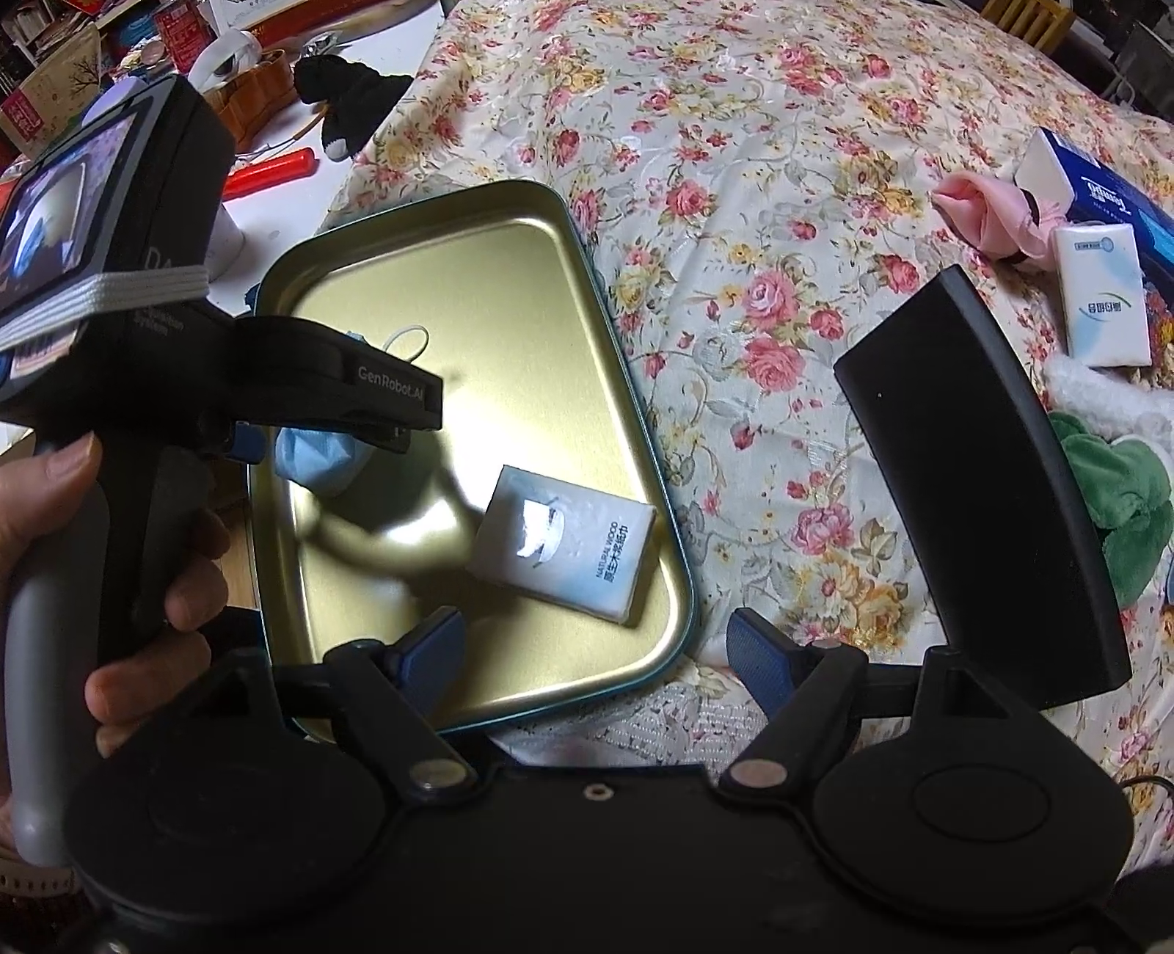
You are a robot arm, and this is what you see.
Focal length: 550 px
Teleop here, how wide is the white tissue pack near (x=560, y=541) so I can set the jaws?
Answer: 5.0 centimeters
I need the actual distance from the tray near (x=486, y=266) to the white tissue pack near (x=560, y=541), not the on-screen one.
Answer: 18.7 centimeters
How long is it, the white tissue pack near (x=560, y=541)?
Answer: 7.1 centimeters
